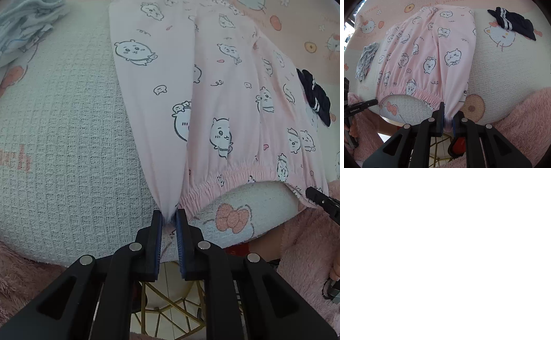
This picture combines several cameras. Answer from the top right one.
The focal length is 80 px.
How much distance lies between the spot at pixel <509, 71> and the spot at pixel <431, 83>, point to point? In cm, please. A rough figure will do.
17 cm
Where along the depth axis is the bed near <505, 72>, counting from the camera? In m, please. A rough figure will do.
0.14 m
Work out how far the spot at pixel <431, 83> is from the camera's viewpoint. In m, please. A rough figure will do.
0.14 m
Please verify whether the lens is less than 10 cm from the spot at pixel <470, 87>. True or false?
False
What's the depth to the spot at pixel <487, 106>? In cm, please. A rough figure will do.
14 cm
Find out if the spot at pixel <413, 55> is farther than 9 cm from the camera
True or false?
True
